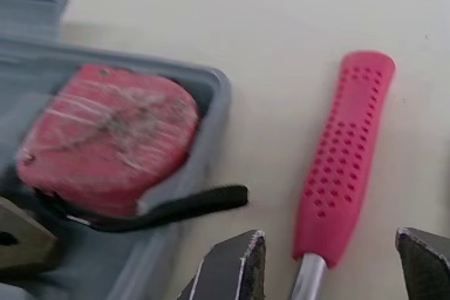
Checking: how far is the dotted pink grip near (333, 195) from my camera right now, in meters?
Somewhere near 0.156 m.
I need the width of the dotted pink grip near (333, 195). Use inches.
Maybe 0.8 in.
